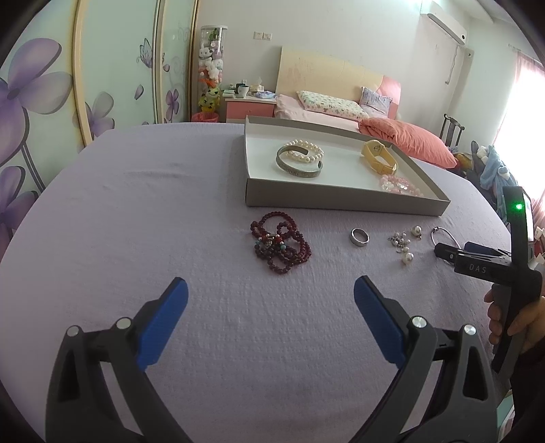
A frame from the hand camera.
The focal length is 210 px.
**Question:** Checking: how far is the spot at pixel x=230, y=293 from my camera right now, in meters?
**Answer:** 0.149 m

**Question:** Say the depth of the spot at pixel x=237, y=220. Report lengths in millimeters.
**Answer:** 203 mm

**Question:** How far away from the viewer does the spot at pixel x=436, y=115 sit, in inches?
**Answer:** 80.4 in

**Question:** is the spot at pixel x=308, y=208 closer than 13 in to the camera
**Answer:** yep

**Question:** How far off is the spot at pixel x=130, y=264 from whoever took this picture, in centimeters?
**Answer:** 14.8 cm

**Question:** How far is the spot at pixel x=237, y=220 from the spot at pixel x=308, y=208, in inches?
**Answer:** 3.1 in

